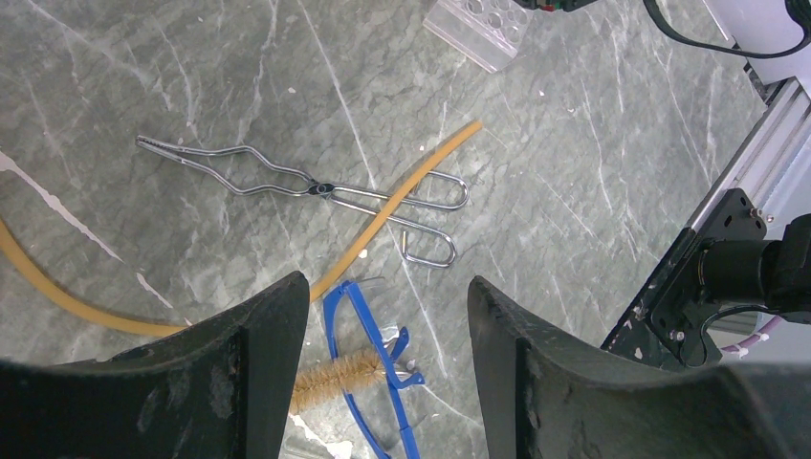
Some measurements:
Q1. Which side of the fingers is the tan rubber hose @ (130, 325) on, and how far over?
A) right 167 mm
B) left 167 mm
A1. B

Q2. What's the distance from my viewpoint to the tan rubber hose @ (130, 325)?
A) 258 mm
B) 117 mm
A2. A

